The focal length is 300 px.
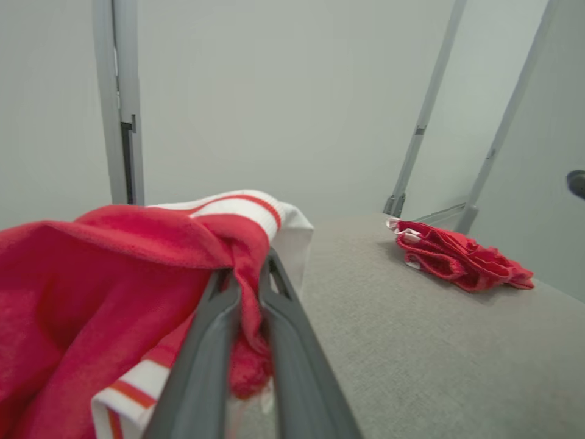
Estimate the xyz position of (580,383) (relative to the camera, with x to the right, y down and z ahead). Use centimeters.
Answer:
(29.5, 16.8, 31.6)

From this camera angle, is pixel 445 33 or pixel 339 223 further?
pixel 445 33

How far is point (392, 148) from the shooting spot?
3.765 feet

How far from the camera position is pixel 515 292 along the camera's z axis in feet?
1.486

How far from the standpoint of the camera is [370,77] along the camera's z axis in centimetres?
92.4

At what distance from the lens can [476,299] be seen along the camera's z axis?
41.8 centimetres

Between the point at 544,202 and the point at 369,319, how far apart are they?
3.301 feet

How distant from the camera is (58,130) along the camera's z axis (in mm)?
480

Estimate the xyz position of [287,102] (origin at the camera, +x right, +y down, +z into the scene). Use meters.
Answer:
(-0.014, -0.297, 0.775)

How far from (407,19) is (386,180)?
52.2 centimetres

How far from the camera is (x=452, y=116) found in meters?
1.264

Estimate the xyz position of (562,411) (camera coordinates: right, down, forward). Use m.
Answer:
(0.250, 0.177, 0.282)

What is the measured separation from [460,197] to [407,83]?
85.2 centimetres

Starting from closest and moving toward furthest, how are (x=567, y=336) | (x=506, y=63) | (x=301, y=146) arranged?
(x=567, y=336) → (x=301, y=146) → (x=506, y=63)

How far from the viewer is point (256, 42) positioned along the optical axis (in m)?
0.660

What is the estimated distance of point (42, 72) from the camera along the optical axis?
437 mm

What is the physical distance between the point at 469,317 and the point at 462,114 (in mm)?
1171

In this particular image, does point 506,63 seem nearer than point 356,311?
No

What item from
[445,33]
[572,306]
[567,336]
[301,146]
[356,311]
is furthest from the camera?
[445,33]

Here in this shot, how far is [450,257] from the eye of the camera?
1.363 ft

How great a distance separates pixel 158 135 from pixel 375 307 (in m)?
0.528

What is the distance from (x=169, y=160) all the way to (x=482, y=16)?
118.2 cm

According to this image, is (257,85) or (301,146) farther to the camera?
(301,146)
